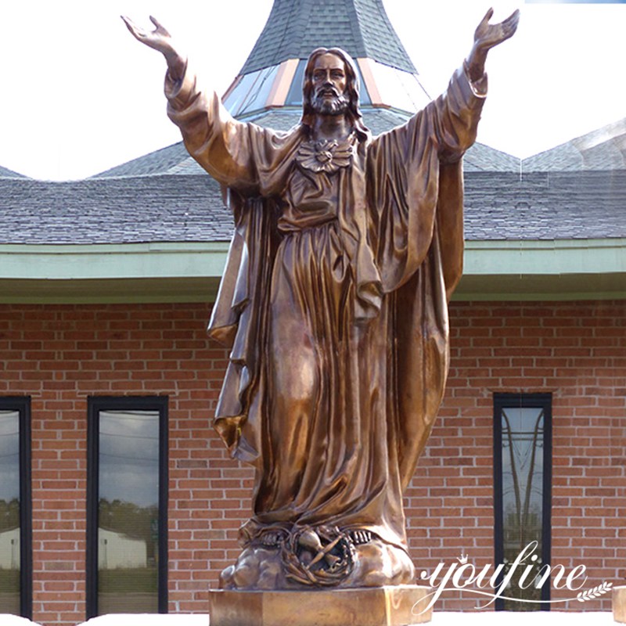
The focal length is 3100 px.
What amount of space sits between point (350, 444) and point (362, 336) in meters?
0.41

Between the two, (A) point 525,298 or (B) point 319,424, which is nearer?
(B) point 319,424

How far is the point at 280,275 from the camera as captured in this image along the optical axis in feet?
37.9

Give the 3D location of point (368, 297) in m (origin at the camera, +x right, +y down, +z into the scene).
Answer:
(0.21, -0.06, 11.36)

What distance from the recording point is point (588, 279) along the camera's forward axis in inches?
790

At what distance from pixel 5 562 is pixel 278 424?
984cm

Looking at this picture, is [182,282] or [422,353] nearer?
[422,353]

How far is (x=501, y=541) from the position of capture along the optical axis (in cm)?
2057

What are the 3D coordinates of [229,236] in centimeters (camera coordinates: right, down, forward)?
(-53, -49, 1982)

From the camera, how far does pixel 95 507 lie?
2091cm

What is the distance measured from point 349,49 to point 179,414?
7.27 m

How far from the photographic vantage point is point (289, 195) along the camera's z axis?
1166 cm

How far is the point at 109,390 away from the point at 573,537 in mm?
3294

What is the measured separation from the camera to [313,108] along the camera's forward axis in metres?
11.8

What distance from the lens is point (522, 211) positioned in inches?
830

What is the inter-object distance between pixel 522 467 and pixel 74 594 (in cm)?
312

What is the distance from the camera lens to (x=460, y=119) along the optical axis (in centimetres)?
1144

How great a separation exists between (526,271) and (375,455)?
8081 millimetres

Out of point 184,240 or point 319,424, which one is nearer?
point 319,424

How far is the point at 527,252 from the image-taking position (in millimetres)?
19424

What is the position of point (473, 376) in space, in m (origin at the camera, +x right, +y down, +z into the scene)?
(1.08, 0.43, 20.89)
